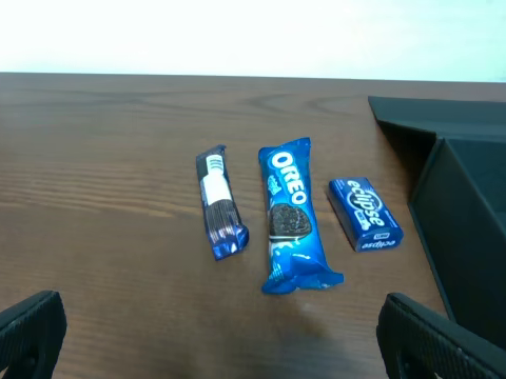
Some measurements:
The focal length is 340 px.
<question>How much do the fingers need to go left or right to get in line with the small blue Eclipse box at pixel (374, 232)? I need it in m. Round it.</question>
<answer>Right: 0.13 m</answer>
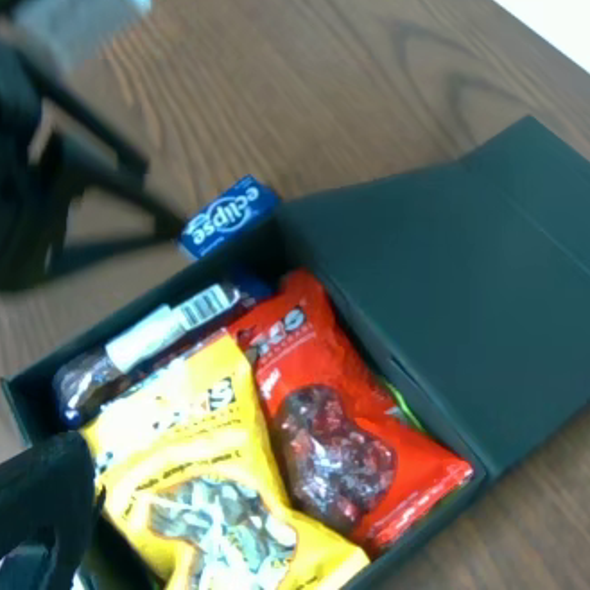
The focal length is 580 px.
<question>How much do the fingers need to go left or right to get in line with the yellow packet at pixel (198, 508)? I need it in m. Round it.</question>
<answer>Left: 0.09 m</answer>
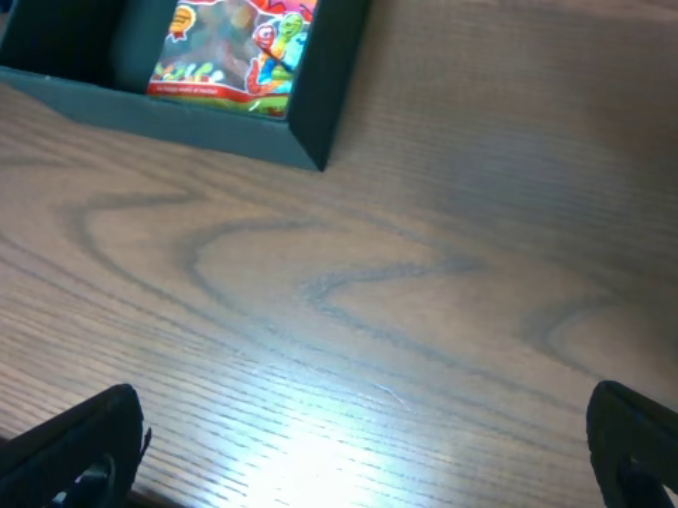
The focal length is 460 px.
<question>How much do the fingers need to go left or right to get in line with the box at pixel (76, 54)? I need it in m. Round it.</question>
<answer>Left: 0.20 m</answer>
